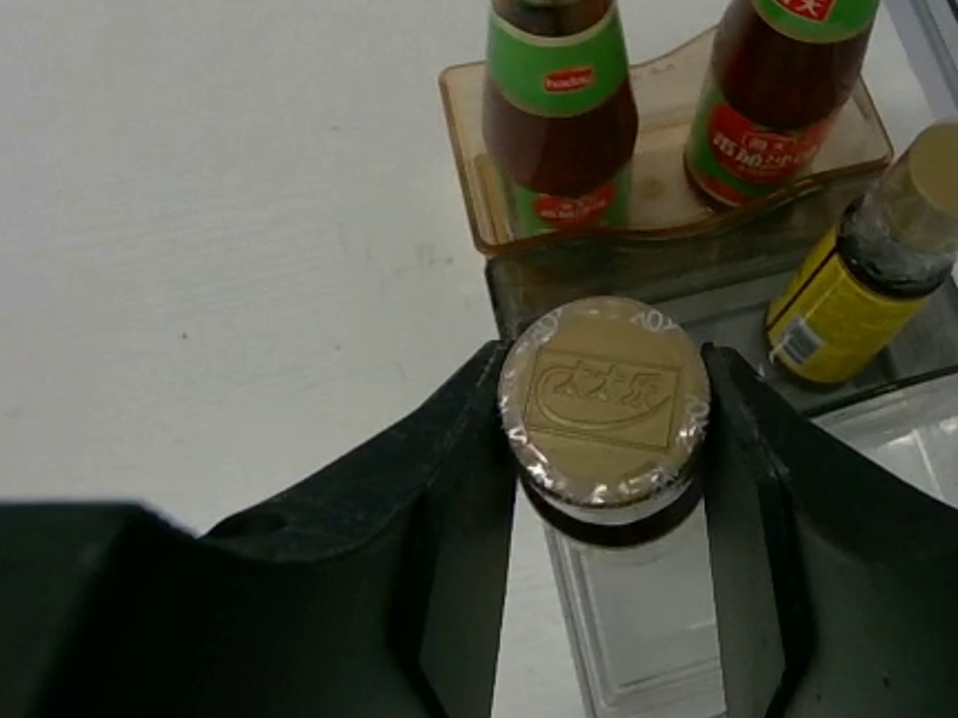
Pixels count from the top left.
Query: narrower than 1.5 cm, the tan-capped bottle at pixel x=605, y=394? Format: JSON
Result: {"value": false}
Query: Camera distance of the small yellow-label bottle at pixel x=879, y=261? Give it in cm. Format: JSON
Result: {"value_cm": 25.3}
